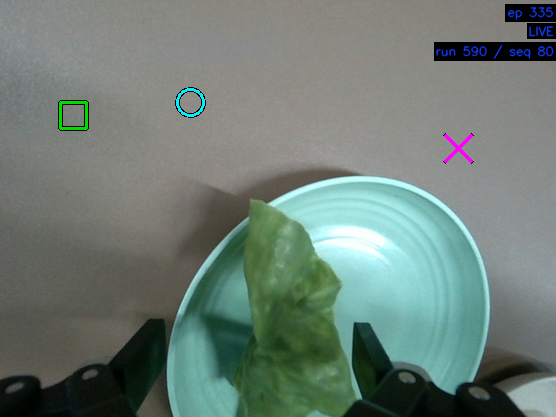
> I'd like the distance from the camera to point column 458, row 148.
Around 22.1 centimetres
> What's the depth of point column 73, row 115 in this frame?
Around 15.6 centimetres
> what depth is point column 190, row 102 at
Around 17.0 centimetres
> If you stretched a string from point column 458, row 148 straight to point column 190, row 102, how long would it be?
Around 17.1 centimetres
